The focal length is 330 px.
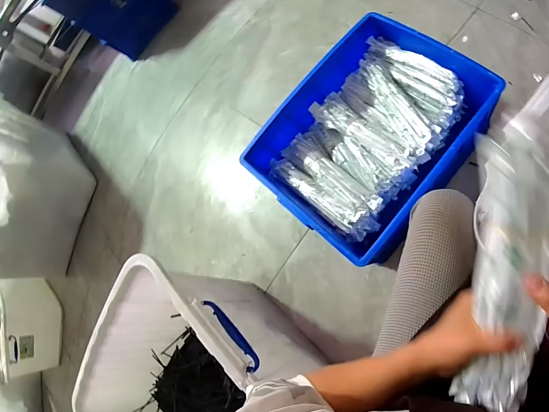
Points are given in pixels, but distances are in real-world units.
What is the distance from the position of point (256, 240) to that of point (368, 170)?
0.411m

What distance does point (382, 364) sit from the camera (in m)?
0.273

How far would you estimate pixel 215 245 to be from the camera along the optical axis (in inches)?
42.51

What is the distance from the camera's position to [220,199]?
1112 mm

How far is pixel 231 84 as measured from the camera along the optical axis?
118.4 cm

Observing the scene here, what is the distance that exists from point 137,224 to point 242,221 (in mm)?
537

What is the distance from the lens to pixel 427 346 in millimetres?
256

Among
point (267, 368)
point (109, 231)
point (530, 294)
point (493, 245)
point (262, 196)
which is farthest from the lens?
point (109, 231)

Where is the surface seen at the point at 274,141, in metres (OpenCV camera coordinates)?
(-0.005, -0.166, 0.840)

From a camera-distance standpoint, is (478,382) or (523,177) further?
(478,382)

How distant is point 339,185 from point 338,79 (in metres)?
0.302

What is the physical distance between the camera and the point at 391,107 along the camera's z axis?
0.756 m

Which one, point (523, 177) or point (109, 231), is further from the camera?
point (109, 231)

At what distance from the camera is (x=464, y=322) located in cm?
24.5

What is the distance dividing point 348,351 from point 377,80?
730 mm

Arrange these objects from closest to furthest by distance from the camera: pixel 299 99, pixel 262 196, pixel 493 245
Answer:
pixel 493 245 → pixel 299 99 → pixel 262 196

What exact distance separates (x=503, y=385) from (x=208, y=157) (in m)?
1.098

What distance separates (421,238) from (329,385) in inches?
9.65

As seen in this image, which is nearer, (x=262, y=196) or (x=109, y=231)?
(x=262, y=196)

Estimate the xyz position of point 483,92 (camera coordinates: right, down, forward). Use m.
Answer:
(0.482, -0.292, 0.636)

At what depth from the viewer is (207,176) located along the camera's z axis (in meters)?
1.151

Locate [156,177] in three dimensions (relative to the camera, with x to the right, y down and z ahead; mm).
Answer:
(-487, -120, 1267)

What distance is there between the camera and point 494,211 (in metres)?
0.215
